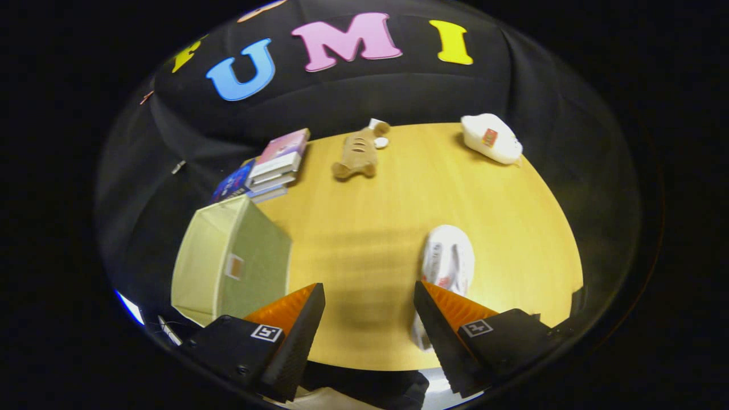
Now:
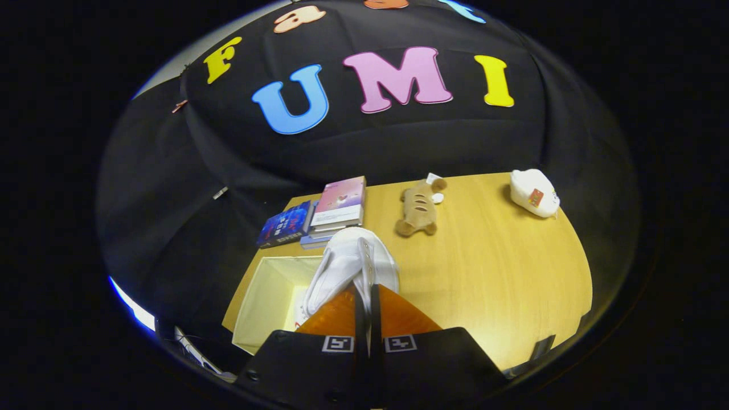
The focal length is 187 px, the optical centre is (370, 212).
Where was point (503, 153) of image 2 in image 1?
[462, 106]
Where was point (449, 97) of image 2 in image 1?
[397, 53]
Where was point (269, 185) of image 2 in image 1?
[223, 152]
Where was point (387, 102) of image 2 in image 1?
[332, 60]
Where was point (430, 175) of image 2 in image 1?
[373, 121]
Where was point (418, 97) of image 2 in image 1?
[364, 54]
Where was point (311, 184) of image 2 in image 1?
[261, 146]
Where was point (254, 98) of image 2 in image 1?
[208, 75]
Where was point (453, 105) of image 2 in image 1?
[403, 60]
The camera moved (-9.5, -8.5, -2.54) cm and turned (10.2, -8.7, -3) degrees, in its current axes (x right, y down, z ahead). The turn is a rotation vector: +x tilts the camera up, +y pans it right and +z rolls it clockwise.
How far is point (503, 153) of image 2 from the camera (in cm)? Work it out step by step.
In image 1: (462, 106)
Lens distortion: too large to triangulate
Depth: about 64.3 cm
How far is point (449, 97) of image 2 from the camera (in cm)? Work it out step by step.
In image 1: (397, 53)
Lens distortion: too large to triangulate
Depth: about 52.4 cm
